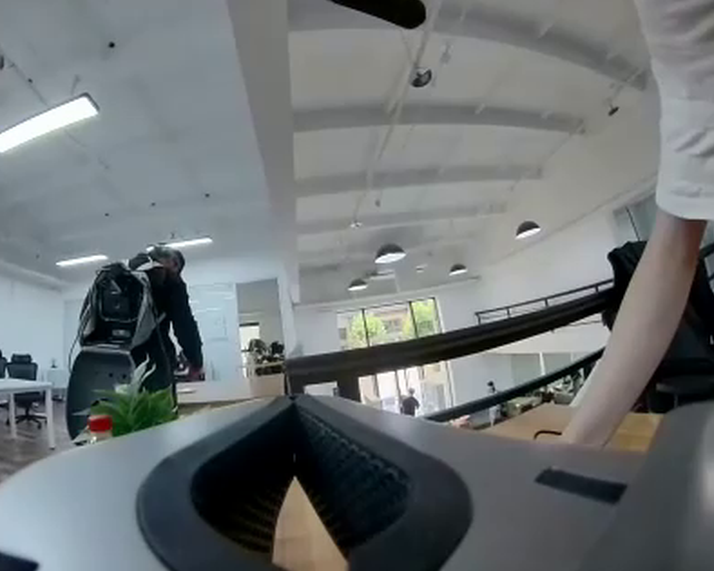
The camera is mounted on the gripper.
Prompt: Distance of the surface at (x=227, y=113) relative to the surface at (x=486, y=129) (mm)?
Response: roughly 3960 mm

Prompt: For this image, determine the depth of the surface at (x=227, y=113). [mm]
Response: Estimated at 2672 mm.

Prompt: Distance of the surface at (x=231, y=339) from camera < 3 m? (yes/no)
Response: No

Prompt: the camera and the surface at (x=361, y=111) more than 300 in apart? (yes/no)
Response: No

